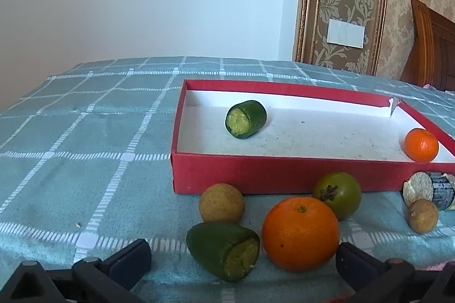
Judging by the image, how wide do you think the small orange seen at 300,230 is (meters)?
about 0.041 m
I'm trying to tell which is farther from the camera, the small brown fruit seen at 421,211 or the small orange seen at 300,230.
the small brown fruit
